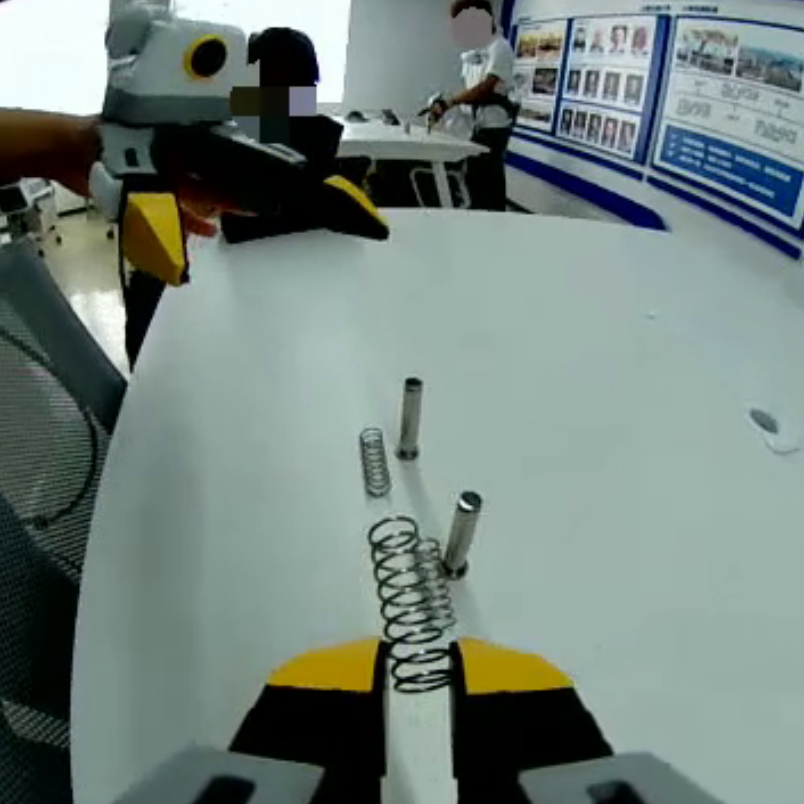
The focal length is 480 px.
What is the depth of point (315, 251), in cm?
64.1
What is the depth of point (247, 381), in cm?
38.2
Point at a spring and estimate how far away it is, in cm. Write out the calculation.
Position in the image: (417, 609)
Edge pixels: (381, 608), (449, 597)
Span in the image = sqrt((449 - 381)^2 + (608 - 597)^2) = 69 px
Actual span ≈ 3.6 cm
Distance from the camera = focal length * actual span / span in the image = 480 * 3.6 / 69 = 25.0 cm
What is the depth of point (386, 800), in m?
0.15
